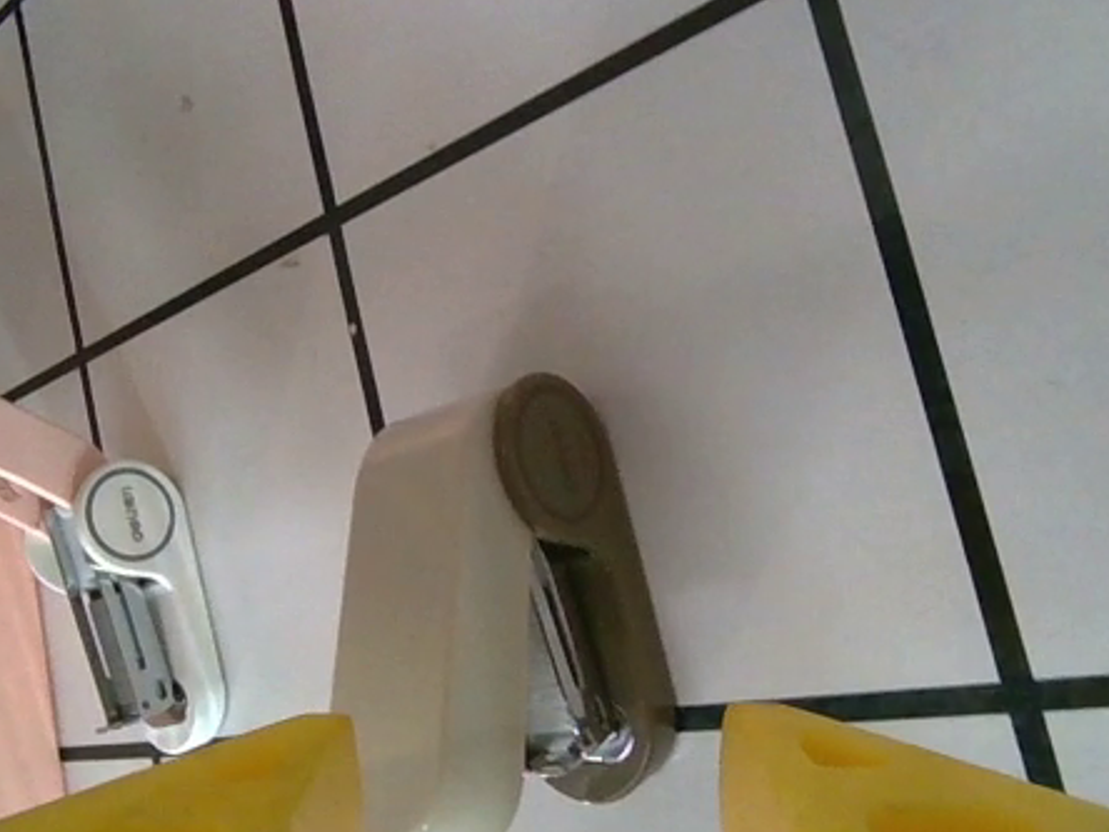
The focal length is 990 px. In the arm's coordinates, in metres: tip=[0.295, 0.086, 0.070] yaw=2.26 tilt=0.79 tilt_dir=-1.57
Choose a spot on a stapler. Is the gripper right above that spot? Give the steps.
Stapler: pixel (468, 635)
Where the gripper would land: (791, 633)
Gap right in the picture ≈ -0.027 m
Gap up in the picture ≈ 0.004 m
Picture right, in the arm's axes = (cos(yaw), sin(yaw)) = (cos(2.26), sin(2.26)) = (-0.636, 0.772)
Picture up, in the arm's axes = (-sin(yaw), cos(yaw)) = (-0.772, -0.636)
Move = gap right · picture right + gap up · picture up = -0.027 · (-0.636, 0.772) + 0.004 · (-0.772, -0.636) = (0.014, -0.023) m
Goal = tip + move = (0.295, 0.086) + (0.014, -0.023) = (0.309, 0.063) m
Length of the move = √(0.014² + (-0.023)²) = 0.027 m
Lined up (within 0.02 m)? 0.027 ≥ 0.02, so no
